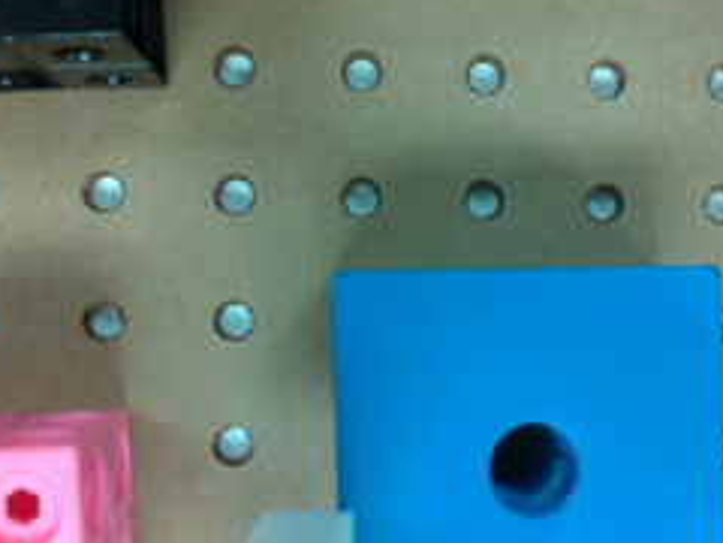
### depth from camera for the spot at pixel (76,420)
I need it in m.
approximately 0.173 metres

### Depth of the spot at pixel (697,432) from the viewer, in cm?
approximately 16.0 centimetres

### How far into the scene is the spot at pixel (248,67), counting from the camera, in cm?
approximately 19.0 centimetres

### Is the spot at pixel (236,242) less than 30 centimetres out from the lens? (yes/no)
yes

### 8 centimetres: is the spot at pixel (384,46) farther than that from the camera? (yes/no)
yes

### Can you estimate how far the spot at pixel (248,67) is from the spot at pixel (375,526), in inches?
approximately 3.7 inches

